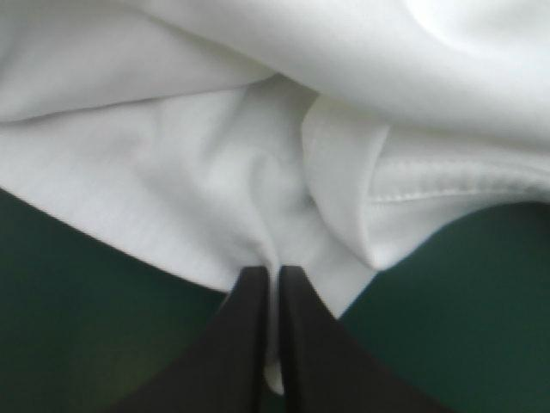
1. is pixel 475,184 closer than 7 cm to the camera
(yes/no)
No
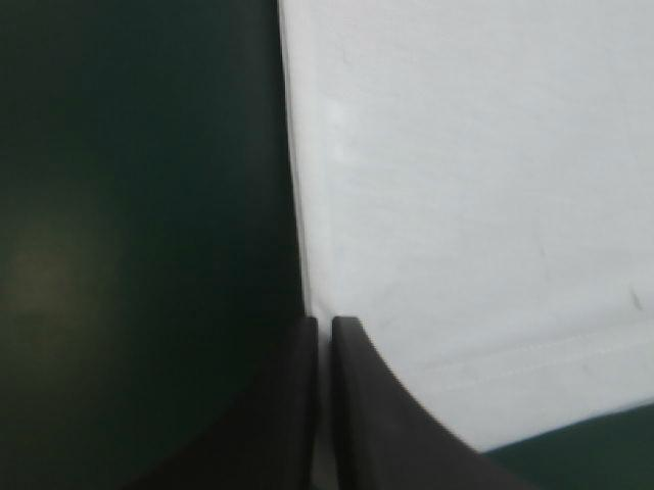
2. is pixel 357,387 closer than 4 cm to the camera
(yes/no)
No
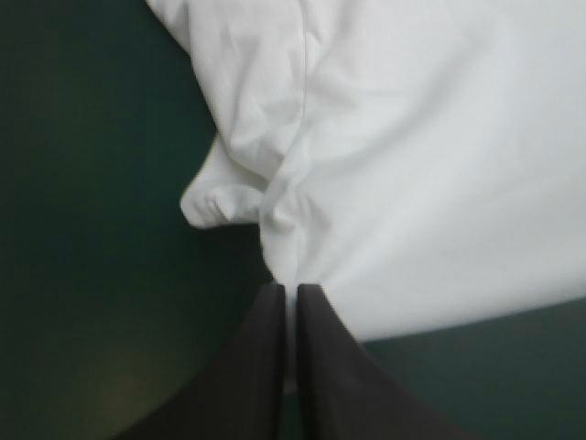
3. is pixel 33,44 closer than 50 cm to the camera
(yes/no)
Yes
